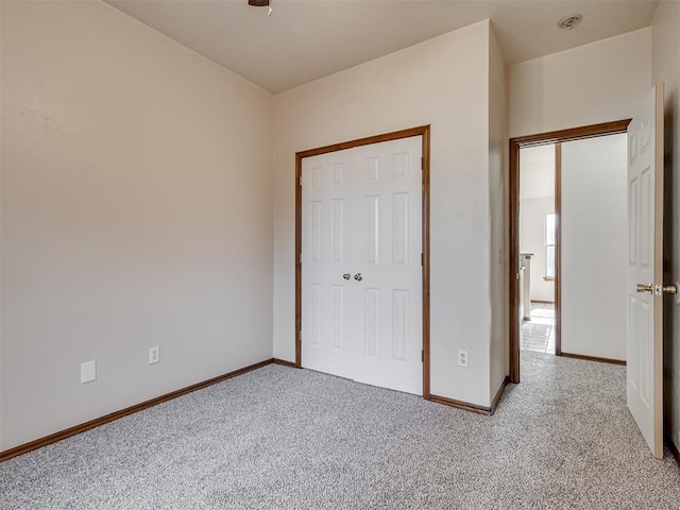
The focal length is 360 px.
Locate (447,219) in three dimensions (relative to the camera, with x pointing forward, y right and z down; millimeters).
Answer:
(2572, 777, -256)

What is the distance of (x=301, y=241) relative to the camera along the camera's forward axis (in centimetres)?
341

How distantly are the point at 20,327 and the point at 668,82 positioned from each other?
3922 millimetres

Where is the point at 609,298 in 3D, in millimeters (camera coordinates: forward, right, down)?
(3668, 2767, 442)

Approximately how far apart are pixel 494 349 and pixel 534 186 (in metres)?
5.95

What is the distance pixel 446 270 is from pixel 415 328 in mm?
522

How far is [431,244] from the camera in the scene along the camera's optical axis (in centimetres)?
263

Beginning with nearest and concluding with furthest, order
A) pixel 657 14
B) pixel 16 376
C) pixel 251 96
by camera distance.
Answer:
pixel 16 376, pixel 657 14, pixel 251 96

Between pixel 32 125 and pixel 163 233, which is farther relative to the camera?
pixel 163 233

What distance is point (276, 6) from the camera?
2.29m

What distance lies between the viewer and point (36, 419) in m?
1.99

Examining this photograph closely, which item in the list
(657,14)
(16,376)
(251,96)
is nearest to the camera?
(16,376)

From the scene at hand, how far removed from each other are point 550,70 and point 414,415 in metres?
2.88

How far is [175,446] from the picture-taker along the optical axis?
2006 mm

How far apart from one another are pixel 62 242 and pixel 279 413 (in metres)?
1.70

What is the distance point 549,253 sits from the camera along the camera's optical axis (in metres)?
7.55

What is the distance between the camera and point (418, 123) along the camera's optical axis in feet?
8.93

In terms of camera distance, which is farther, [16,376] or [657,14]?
[657,14]

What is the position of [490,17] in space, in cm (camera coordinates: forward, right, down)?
(239, 101, -159)

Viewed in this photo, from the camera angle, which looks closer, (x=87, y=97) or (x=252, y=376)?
(x=87, y=97)

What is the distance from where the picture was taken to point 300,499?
156cm

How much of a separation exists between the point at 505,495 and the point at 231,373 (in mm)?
2308

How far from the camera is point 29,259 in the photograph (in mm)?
1955
